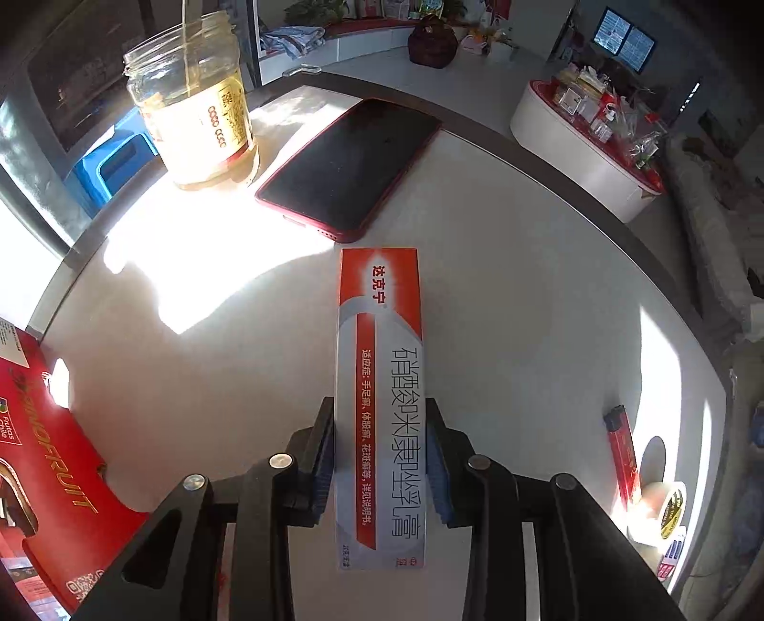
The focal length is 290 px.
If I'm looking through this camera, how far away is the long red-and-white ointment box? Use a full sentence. Measured from the camera, the long red-and-white ointment box is 9.2 centimeters away.
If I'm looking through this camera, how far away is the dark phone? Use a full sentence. Measured from the camera, the dark phone is 15.6 centimeters away.
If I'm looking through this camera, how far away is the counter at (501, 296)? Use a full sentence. Measured from the camera, the counter is 14.5 centimeters away.
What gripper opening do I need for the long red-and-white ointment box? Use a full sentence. Edge to edge, the long red-and-white ointment box spans 2.9 centimeters.
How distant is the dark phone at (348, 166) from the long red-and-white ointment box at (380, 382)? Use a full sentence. The vector from the long red-and-white ointment box to the dark phone has a length of 13.2 centimeters.
